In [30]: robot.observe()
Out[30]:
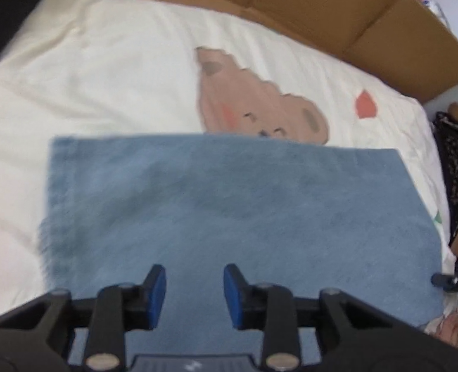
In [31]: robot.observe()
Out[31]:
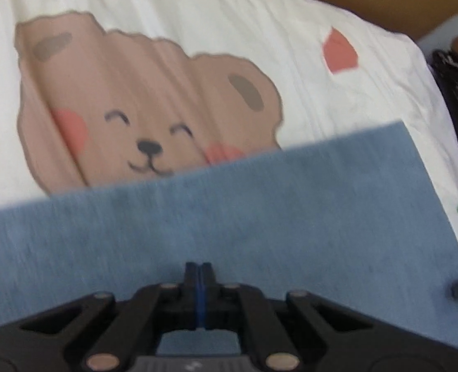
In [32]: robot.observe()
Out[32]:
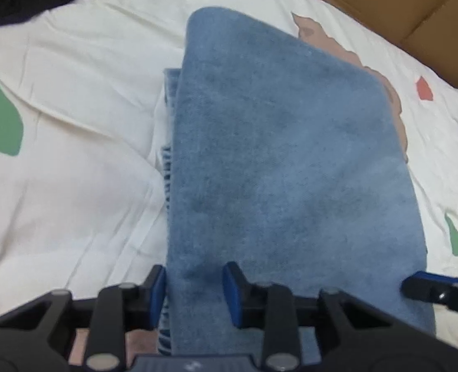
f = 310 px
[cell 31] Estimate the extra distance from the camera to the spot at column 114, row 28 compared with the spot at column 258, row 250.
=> 2.9 cm
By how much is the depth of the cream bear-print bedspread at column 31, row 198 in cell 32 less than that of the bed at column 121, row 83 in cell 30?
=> 12.7 cm
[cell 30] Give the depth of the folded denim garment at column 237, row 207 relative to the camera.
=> 26.0 cm
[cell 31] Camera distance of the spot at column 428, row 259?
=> 22.0 cm
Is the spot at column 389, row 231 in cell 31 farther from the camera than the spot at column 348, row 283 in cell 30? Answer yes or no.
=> no
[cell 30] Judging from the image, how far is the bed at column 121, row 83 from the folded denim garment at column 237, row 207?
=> 18.3 cm
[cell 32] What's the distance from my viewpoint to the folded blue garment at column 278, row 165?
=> 19.9 cm
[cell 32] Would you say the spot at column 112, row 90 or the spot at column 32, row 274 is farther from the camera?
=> the spot at column 112, row 90
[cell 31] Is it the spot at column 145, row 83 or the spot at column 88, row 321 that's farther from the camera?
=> the spot at column 145, row 83
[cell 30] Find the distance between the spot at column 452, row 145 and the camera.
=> 49.7 cm
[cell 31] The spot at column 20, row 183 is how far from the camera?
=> 13.8 cm
